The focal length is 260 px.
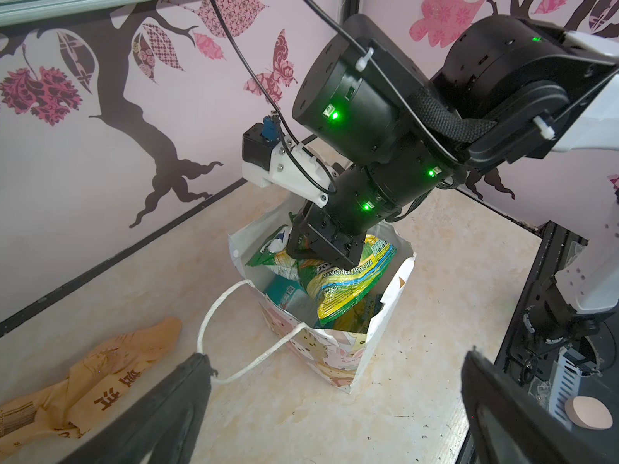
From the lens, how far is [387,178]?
0.642 ft

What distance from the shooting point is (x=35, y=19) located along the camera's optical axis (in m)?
0.357

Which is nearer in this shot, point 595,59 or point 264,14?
point 595,59

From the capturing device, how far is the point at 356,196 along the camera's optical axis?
21.9cm

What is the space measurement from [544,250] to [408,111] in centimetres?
70.0

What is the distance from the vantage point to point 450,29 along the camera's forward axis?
0.580 m

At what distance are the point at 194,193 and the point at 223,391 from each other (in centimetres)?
46.1

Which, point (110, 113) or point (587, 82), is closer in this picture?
point (587, 82)

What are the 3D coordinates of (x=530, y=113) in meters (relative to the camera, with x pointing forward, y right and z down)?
(0.128, 0.120, -0.060)

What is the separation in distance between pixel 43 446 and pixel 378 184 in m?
0.602

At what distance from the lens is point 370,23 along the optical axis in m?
0.140

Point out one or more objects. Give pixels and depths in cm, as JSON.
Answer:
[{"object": "tan-orange packet", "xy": [77, 393], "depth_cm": 41.2}, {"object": "teal packet", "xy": [282, 289], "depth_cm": 46.5}, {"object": "green-and-yellow snack packet", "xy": [343, 281], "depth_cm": 27.2}]

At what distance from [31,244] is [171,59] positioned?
41.3 cm

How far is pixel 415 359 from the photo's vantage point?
477 mm

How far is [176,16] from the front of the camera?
48.8cm

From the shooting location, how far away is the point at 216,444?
0.424 m

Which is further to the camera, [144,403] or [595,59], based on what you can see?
[595,59]

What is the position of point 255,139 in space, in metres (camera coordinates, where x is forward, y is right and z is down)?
(0.234, -0.046, -0.078)
